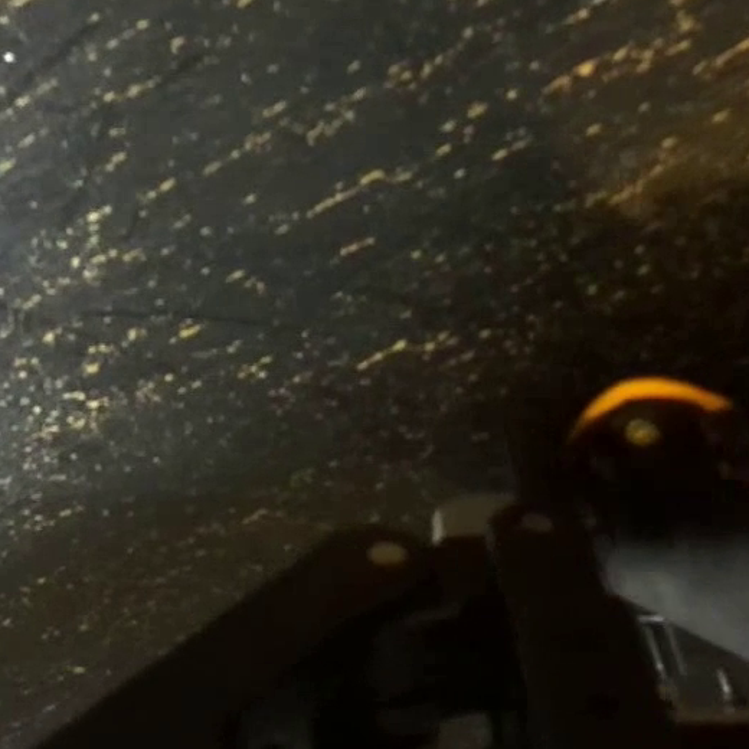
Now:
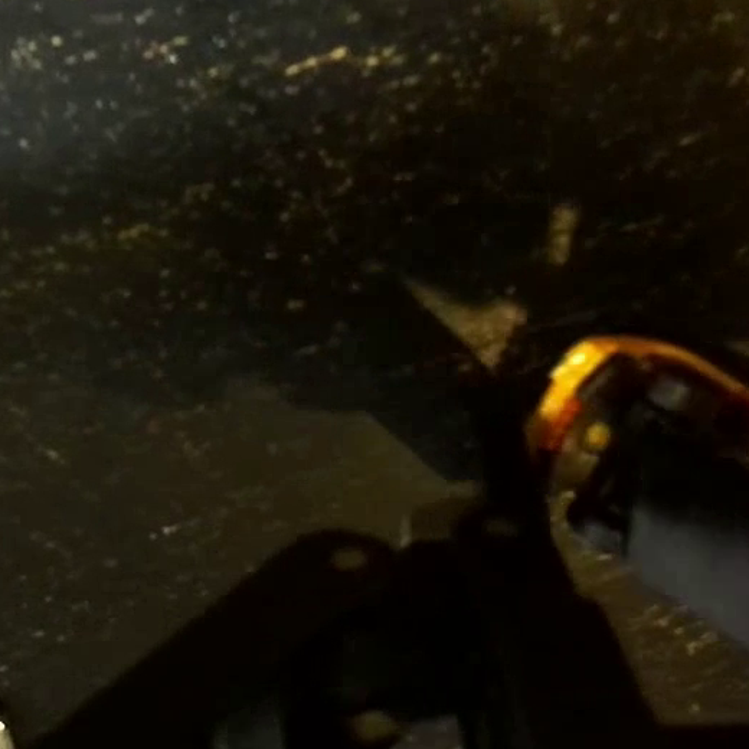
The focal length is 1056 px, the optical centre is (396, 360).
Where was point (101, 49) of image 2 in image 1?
[204, 378]
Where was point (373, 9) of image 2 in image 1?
[421, 304]
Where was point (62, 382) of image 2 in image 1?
hidden
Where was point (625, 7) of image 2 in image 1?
[654, 259]
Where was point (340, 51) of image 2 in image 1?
[401, 342]
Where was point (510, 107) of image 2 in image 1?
[564, 362]
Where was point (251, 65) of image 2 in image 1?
[328, 367]
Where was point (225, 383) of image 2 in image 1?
hidden
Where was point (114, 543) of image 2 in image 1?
out of view
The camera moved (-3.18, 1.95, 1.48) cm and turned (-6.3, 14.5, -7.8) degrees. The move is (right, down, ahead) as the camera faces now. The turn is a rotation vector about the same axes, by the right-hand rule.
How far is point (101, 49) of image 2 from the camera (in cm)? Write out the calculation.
In image 1: (204, 378)
Lens distortion: small
With the camera's turn undone = (204, 378) rotated by (6.3, -14.5, 7.8) degrees = (-86, 210)
Shift in x = -86 - 101 = -187 px
Pixels from centre = -86 - 396 = -482 px
Depth = (focal length * move right - pixels from centre * move ahead) / shift = (1056 * (-3.18) - (-482) * 1.48) / (-187) = (-3358.08 - (-713.36)) / (-187) = -2644.72 / (-187) = 14.1 cm
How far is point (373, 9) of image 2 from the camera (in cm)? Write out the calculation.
In image 1: (421, 304)
Lens distortion: small
With the camera's turn undone = (421, 304) rotated by (6.3, -14.5, 7.8) degrees = (165, 169)
Shift in x = 165 - 373 = -208 px
Pixels from centre = 165 - 396 = -231 px
Depth = (focal length * move right - pixels from centre * move ahead) / shift = (1056 * (-3.18) - (-231) * 1.48) / (-208) = (-3358.08 - (-341.88)) / (-208) = -3016.2 / (-208) = 14.5 cm
